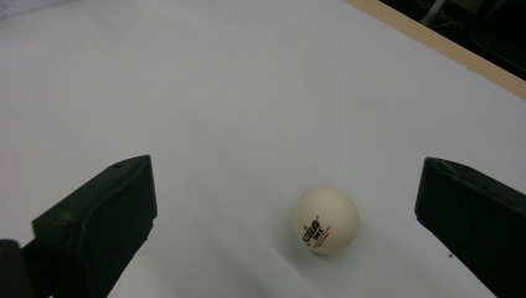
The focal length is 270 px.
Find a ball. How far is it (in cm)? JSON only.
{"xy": [325, 220], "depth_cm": 14.4}
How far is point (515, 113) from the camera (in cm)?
26.7
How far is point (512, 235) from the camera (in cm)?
6.2
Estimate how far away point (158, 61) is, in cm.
24.6
